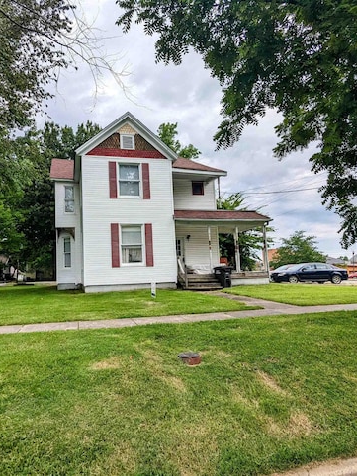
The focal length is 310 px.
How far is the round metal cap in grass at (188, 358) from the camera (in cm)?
404.3
